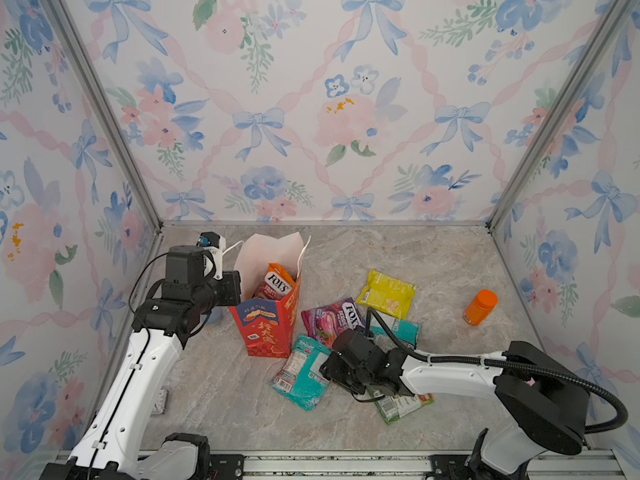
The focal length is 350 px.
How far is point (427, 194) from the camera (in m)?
1.187
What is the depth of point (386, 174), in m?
1.119
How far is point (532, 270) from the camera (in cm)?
107.1
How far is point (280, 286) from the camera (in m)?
0.865
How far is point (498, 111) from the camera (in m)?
0.957
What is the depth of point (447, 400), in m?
0.859
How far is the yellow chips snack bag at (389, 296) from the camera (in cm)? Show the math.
Edge pixels: (366, 287), (412, 304)
Actual size ≈ 13.9 cm
Size in the image = sqrt((412 - 366)^2 + (304 - 287)^2) = 49 px
Distance = focal length * actual size / size in the image = 350 * 13.9 / 49 = 99.3 cm
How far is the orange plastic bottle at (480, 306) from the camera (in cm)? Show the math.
Edge pixels: (469, 323), (492, 290)
Actual size ≈ 10.9 cm
Size in the image = sqrt((492 - 469)^2 + (323 - 290)^2) = 40 px
Distance = focal length * actual size / size in the image = 350 * 10.9 / 40 = 95.4 cm
